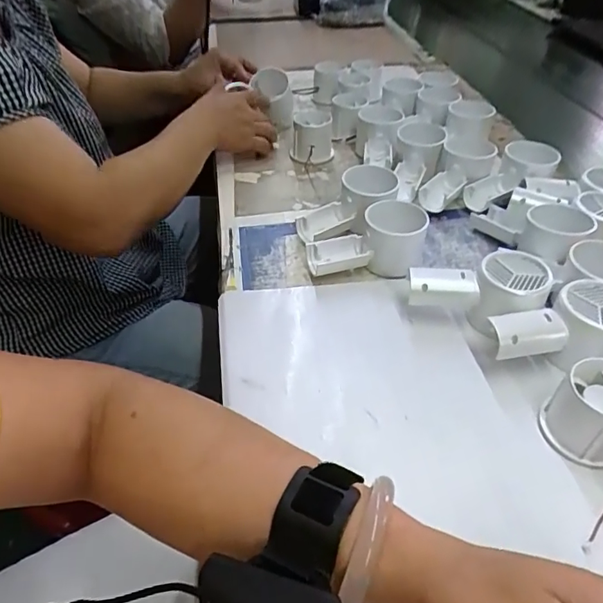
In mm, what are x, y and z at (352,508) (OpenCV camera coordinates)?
(25, 103, 241)

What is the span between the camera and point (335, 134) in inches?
25.72

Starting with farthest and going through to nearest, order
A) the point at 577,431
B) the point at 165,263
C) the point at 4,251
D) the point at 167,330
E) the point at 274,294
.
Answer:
the point at 165,263, the point at 167,330, the point at 4,251, the point at 274,294, the point at 577,431

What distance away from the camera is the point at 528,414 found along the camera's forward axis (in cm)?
35.4

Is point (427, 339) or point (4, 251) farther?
point (4, 251)

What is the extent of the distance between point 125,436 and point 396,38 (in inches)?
40.85

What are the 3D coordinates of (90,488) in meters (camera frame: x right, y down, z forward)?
(-0.126, 0.112, 0.289)

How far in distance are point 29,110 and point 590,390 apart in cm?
49.5

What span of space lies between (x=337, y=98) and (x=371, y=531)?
589mm

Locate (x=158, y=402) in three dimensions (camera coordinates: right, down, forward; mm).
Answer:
(-86, 60, 291)

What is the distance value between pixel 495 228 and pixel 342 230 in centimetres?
16.0

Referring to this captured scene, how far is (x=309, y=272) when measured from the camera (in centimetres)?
47.1

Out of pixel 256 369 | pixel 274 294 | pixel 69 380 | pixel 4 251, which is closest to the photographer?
pixel 69 380

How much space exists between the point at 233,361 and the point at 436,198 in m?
0.30

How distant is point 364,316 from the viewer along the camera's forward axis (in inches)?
16.59

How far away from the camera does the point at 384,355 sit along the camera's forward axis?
0.39m

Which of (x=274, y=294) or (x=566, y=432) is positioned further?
(x=274, y=294)

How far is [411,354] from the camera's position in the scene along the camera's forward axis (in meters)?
0.39

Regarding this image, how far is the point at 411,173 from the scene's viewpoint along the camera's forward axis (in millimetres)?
581

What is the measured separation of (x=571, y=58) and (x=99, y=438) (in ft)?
4.59

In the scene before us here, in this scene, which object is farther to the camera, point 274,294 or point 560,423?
point 274,294

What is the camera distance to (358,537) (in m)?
0.23

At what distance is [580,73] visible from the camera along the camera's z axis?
49.06 inches
